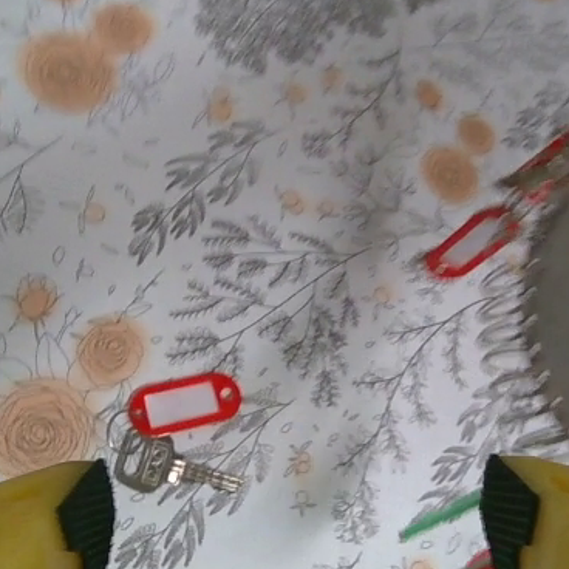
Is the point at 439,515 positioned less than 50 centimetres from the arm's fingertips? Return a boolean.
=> True
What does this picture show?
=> It shows a robot gripper's view of keys and red tags on a floral-patterned cloth or sheet, with part of a round grey object at the right edge.
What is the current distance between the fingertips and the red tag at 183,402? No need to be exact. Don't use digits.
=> Seventeen centimetres
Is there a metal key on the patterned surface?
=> Yes, a silver key is lying on it.
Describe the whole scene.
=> A surface covered in a white floral print with grey leaves and peach flowers has a few objects lying on it, including a silver key with a red tag and another red tag near a round grey object at the right. A thin green item lies near the bottom right. Yellow and black gripper fingers show at the two lower corners.
